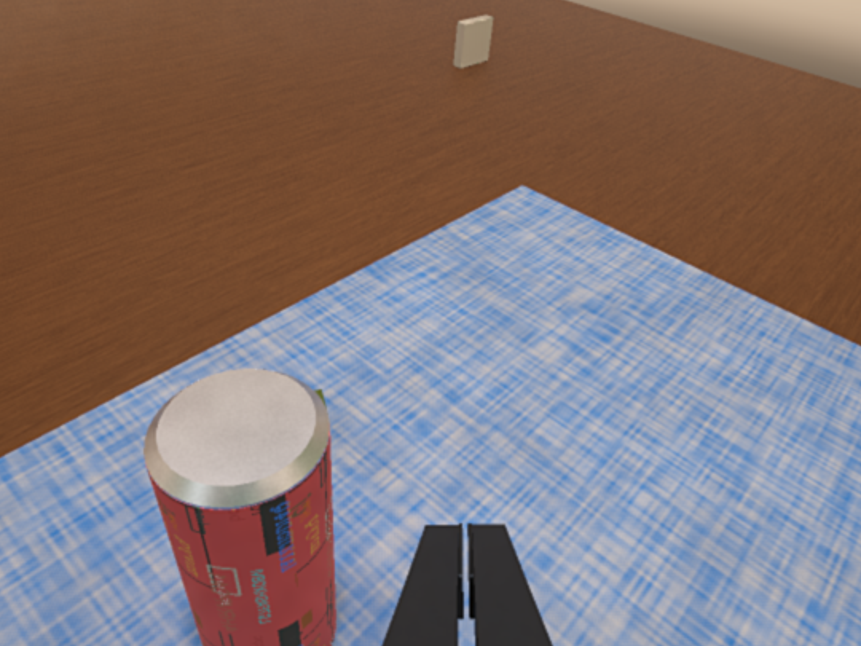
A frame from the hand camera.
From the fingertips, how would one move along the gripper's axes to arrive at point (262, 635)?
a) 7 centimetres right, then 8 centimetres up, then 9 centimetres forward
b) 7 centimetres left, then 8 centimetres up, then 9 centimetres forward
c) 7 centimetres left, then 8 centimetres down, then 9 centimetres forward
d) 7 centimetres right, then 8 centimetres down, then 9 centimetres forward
c) 7 centimetres left, then 8 centimetres down, then 9 centimetres forward
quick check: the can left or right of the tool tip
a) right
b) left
b) left
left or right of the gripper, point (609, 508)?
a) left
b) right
b) right
